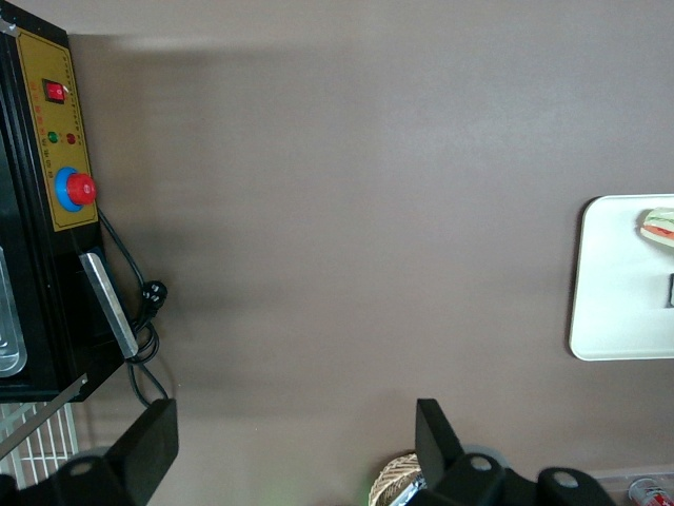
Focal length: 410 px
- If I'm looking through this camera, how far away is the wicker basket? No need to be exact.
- Approx. 25 inches
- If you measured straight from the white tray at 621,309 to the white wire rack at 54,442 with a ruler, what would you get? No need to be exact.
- Approx. 36 inches
